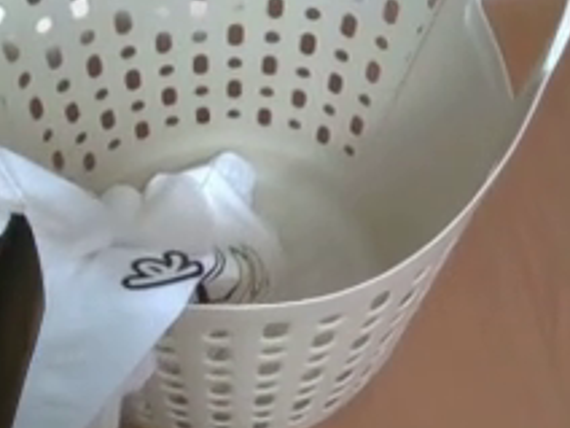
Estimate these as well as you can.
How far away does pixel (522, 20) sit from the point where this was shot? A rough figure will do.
114 centimetres
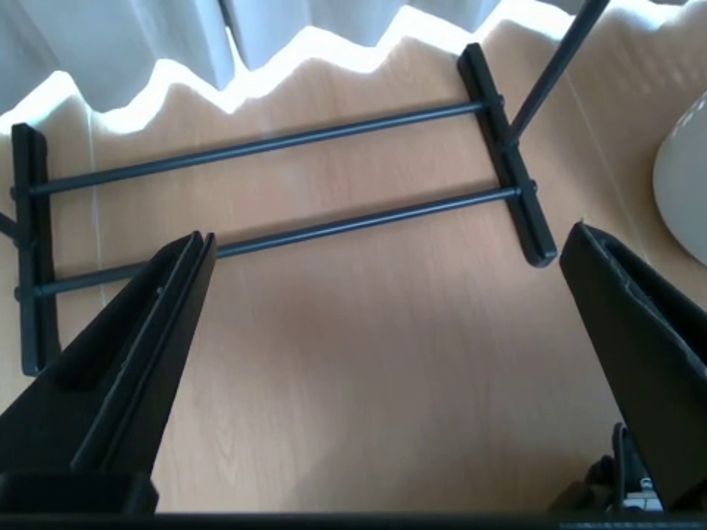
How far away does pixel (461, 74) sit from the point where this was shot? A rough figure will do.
86 centimetres
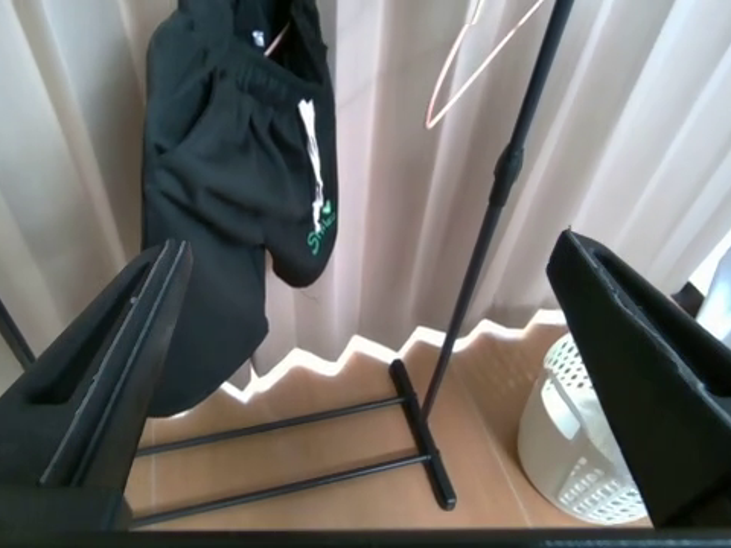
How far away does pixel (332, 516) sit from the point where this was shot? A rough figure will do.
115 centimetres
